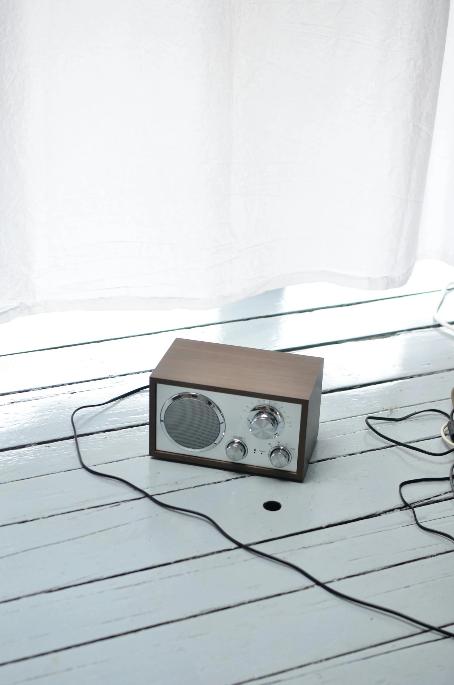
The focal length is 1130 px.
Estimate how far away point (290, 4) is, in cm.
180.1
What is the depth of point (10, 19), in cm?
166.6
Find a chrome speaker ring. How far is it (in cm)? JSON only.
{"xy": [207, 405], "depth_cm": 150.5}
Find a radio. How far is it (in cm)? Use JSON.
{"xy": [236, 408], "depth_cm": 150.4}
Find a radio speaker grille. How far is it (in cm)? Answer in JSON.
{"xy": [191, 423], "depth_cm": 153.1}
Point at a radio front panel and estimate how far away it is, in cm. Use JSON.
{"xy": [227, 427], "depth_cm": 152.2}
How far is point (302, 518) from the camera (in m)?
1.488
